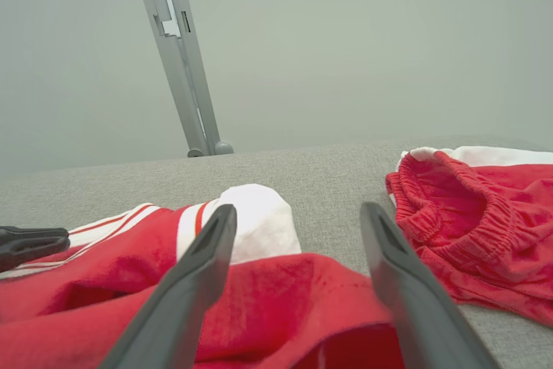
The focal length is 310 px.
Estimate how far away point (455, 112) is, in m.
0.67
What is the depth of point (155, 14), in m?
0.55
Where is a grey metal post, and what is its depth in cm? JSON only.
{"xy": [178, 48], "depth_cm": 59.2}
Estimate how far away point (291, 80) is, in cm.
63.2
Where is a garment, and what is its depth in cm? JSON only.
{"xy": [528, 231], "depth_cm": 16.3}
